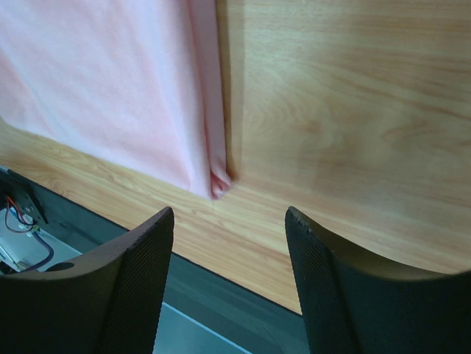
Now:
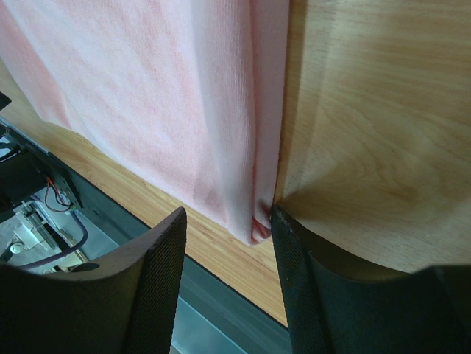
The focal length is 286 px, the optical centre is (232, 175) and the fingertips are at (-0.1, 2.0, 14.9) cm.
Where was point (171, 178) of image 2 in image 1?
[139, 154]
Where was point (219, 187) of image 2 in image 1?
[181, 154]
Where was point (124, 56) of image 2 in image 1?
[91, 49]
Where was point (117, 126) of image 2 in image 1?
[86, 115]
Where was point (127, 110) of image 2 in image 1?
[95, 99]
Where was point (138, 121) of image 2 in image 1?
[106, 107]
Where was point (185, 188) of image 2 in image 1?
[151, 161]
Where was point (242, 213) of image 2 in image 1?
[202, 172]
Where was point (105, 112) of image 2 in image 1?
[75, 103]
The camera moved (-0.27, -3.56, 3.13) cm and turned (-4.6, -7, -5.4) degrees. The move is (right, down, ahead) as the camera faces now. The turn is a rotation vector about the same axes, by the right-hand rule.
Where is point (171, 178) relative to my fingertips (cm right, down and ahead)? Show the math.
Same point in image 1: (139, 154)
Lens distortion: small
Without the rotation = (139, 154) rotated by (4.6, 7, 5.4) degrees = (179, 125)
Parallax in y = 125 - 178 = -53 px
Pixels from centre = 125 - 175 = -50 px
Depth = (focal length × move down - pixels from centre × move ahead) / parallax = (286 × (-3.56) - (-50) × 3.13) / (-53) = (-1018.16 - (-156.5)) / (-53) = -861.66 / (-53) = 16.3 cm
Right of the camera = (x - centre x) × depth / focal length = (171 - 232) × 16.3 / 286 = -3.5 cm
Down from the camera = (y - centre y) × depth / focal length = (178 - 175) × 16.3 / 286 = 0.2 cm
Offset = (right, down, depth) - fingertips = (-3.5, 0.2, 16.3) - (-0.1, 2.0, 14.9) = (-3.4, -1.8, 1.4) cm
Is that point where the fingertips would close? no
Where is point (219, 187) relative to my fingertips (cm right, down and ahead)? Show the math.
Same point in image 1: (181, 154)
Lens distortion: small
Without the rotation = (181, 154) rotated by (4.6, 7, 5.4) degrees = (219, 128)
Parallax in y = 128 - 187 = -59 px
Pixels from centre = 128 - 175 = -47 px
Depth = (focal length × move down - pixels from centre × move ahead) / parallax = (286 × (-3.56) - (-47) × 3.13) / (-59) = (-1018.16 - (-147.11)) / (-59) = -871.05 / (-59) = 14.8 cm
Right of the camera = (x - centre x) × depth / focal length = (219 - 232) × 14.8 / 286 = -0.7 cm
Down from the camera = (y - centre y) × depth / focal length = (187 - 175) × 14.8 / 286 = 0.6 cm
Offset = (right, down, depth) - fingertips = (-0.7, 0.6, 14.8) - (-0.1, 2.0, 14.9) = (-0.6, -1.4, -0.1) cm
Is that point where the fingertips would close? maybe
